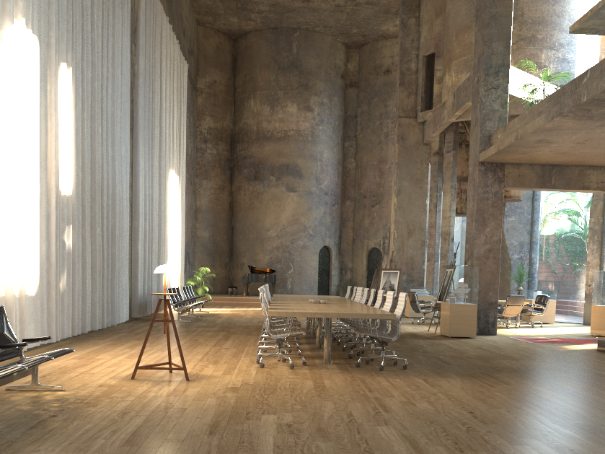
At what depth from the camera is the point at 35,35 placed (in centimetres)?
947

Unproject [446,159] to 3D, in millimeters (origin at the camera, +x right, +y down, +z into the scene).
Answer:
(4599, -2124, 20637)

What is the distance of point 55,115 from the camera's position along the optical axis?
1000cm

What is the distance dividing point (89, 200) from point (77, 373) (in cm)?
516

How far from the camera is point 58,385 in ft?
21.2

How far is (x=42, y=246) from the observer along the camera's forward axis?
9.49 meters

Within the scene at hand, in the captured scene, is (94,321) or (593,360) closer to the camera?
(593,360)

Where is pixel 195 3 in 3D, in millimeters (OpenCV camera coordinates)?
(-4070, -8444, 26152)

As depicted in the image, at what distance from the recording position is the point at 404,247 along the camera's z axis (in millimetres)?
21138

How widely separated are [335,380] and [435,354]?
3.32 m

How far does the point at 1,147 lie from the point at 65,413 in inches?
166

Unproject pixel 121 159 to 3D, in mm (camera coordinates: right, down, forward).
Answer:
(-3894, -1405, 14198)

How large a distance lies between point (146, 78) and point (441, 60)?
928cm

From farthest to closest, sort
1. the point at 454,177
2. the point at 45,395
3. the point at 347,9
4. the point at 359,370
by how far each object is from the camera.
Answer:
1. the point at 347,9
2. the point at 454,177
3. the point at 359,370
4. the point at 45,395

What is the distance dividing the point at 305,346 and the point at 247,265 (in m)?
15.1

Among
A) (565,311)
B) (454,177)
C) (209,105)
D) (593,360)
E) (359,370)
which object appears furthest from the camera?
(565,311)

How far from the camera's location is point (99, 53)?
1267 cm

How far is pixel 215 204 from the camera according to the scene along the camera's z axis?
28278 millimetres

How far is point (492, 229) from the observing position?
560 inches

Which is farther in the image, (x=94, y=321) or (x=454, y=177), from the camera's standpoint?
(x=454, y=177)

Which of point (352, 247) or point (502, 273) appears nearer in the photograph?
point (502, 273)

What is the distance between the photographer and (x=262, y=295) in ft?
26.9

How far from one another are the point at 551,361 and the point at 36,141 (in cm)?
823
